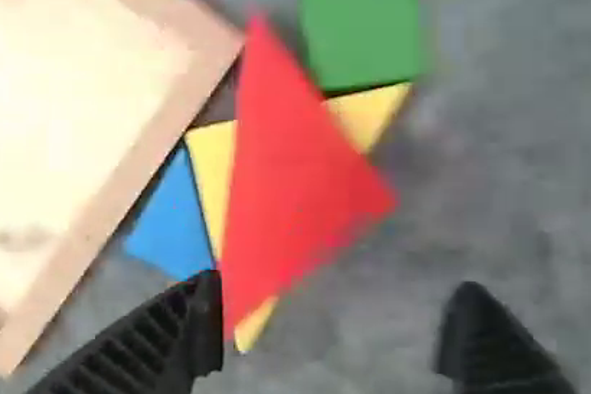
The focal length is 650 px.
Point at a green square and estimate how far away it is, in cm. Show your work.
Location: (361, 22)
Endpoints: (302, 34), (422, 19)
Size in pixels = sqrt((422 - 302)**2 + (34 - 19)**2) = 121 px
Physical size ~ 4.1 cm
Distance = focal length * physical size / size in pixels = 650 * 4.1 / 121 = 22.0 cm
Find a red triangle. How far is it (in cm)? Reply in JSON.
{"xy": [293, 168], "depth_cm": 20.3}
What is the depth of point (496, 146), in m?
0.22
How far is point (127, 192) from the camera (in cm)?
20.7
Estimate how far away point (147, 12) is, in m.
0.21
